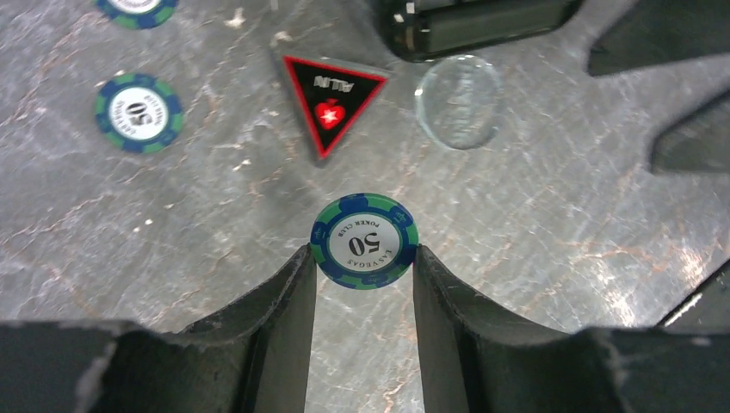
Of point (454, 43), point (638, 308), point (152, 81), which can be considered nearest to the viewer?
point (152, 81)

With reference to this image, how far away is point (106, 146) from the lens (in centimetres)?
19.1

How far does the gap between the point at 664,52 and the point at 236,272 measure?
22.6cm

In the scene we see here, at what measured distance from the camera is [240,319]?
7.8 cm

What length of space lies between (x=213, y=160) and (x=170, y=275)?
0.069 metres

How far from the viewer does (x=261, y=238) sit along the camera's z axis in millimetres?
215

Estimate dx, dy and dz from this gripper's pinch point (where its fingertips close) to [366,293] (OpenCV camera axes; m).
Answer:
(-0.001, 0.036, 0.086)

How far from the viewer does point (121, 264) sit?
0.199 meters

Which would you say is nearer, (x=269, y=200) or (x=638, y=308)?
(x=269, y=200)

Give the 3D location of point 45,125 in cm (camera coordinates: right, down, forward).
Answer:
(-16.2, -4.1, 18.3)

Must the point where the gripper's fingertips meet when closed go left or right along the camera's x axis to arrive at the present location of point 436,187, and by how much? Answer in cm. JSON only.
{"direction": "right", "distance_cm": 4.4}

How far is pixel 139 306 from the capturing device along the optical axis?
0.669 feet

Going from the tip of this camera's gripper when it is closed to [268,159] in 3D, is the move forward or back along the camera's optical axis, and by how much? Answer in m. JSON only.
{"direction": "forward", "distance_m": 0.062}

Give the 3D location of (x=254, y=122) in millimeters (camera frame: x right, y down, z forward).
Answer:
(-65, -47, 207)

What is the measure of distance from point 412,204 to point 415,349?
0.323 feet

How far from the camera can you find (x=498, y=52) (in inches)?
9.31

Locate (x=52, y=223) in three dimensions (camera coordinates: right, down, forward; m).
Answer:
(-0.163, 0.008, 0.189)

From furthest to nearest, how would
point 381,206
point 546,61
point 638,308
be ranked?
point 638,308 > point 546,61 > point 381,206

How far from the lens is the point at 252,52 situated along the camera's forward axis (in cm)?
20.2

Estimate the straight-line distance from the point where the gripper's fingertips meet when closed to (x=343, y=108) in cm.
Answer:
9.7

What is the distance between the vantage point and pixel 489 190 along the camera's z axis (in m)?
0.248

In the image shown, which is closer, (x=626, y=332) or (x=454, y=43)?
(x=626, y=332)

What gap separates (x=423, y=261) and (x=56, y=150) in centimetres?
19.2

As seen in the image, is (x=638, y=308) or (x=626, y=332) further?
(x=638, y=308)

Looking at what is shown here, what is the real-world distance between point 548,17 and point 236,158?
20.1 centimetres

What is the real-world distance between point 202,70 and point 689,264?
1.256ft

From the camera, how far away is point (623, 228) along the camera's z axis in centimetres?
27.9
